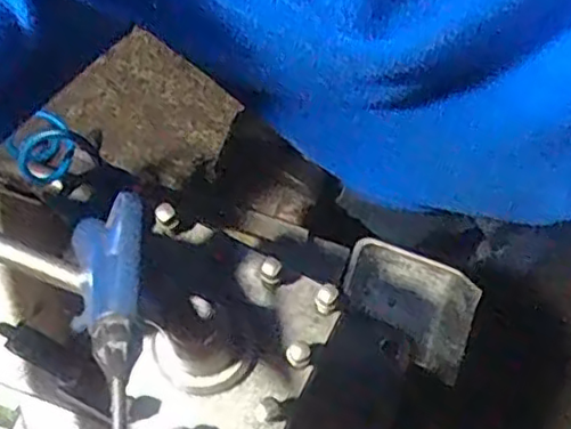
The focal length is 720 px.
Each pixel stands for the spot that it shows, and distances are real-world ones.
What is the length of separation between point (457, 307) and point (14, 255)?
1.568 ft

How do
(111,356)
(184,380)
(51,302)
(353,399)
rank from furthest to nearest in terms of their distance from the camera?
(353,399) → (51,302) → (184,380) → (111,356)

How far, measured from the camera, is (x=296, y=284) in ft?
1.54

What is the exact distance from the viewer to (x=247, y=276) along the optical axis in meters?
0.47

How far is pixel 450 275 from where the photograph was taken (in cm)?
71.3

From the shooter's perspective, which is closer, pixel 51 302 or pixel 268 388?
pixel 268 388

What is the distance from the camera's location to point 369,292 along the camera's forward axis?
69.1 cm

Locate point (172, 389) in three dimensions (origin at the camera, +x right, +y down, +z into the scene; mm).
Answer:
(-69, 107, 438)

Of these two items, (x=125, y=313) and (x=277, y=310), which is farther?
(x=277, y=310)

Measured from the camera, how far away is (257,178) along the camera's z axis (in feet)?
2.29

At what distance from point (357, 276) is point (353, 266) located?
0.01 metres

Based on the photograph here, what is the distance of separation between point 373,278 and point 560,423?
38.52 inches

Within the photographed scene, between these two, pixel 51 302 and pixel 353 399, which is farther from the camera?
pixel 353 399

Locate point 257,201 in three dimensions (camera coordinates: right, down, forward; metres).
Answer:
(-0.028, -0.013, 0.698)

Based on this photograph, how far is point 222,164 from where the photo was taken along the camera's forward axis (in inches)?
27.43

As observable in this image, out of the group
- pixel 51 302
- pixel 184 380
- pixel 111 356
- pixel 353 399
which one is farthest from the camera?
pixel 353 399

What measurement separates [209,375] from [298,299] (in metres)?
0.08

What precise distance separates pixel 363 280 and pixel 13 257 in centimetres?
38.4

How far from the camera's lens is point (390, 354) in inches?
26.63

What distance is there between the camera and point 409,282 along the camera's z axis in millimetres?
706

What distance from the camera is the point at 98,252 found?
0.37 meters

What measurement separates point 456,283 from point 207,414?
360mm

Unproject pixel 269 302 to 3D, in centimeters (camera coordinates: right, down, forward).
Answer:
(-1.0, 5.8, 46.8)
